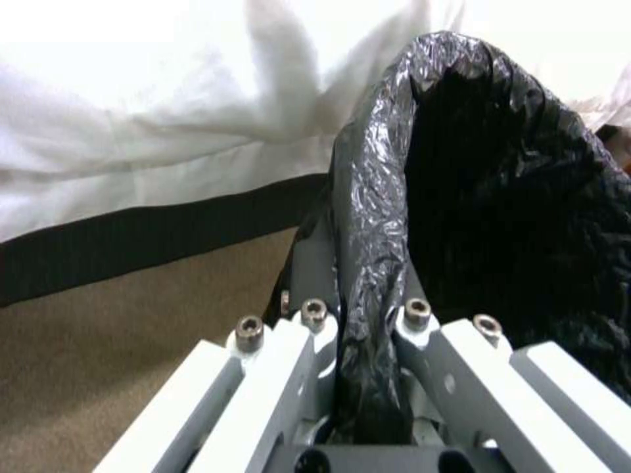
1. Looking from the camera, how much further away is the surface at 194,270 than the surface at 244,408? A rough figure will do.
Around 18 inches
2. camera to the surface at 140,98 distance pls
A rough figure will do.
Around 5 inches
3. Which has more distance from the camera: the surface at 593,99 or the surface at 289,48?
The surface at 593,99
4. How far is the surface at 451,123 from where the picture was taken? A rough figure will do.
Around 7 inches
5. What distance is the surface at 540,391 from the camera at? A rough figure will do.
Around 3 inches
